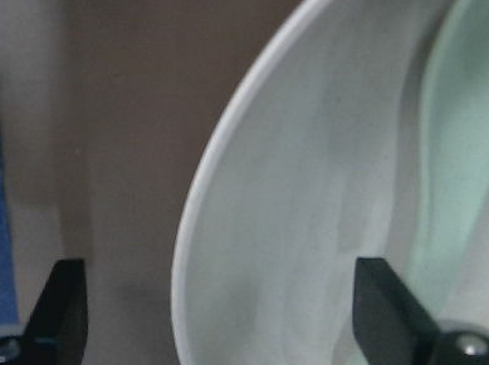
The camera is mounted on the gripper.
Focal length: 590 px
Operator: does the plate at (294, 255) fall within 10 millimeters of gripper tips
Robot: no
